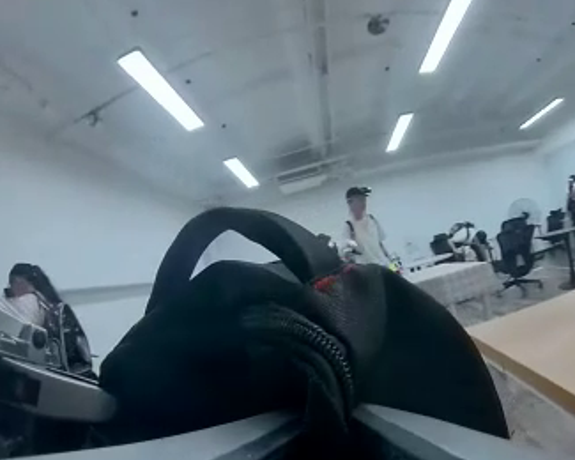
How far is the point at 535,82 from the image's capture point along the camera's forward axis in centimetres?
381.5

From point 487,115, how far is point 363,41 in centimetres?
400.2

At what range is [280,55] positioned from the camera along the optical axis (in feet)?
9.65

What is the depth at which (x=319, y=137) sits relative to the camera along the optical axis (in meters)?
4.90

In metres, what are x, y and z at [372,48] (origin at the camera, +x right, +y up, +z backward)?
(1.024, 2.465, -3.205)

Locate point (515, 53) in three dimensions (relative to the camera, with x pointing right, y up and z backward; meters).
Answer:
(3.495, 3.094, -3.104)

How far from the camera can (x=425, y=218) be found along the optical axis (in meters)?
5.21

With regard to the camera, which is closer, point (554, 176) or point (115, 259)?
point (115, 259)

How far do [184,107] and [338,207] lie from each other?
146.90 inches

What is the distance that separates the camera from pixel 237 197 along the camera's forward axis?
597.0 centimetres

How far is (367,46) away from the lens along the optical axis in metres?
3.16

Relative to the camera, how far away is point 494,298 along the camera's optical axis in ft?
9.57

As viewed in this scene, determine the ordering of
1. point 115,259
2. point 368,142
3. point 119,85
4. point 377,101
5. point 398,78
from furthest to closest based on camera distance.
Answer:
point 368,142
point 377,101
point 398,78
point 115,259
point 119,85

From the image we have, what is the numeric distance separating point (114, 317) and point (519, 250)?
5.00m

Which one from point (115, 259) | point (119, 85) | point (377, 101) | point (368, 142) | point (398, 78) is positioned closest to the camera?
point (119, 85)

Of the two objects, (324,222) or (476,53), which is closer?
(476,53)

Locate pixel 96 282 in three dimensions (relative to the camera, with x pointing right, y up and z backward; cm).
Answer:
(-217.0, -51.0, -276.5)

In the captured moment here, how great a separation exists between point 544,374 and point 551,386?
25 mm

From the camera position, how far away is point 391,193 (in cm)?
542.3

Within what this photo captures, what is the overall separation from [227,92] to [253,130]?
3.123 ft

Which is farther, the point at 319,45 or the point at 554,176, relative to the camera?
the point at 554,176

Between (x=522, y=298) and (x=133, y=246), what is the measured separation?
203.60 inches

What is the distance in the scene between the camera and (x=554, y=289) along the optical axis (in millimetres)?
2295
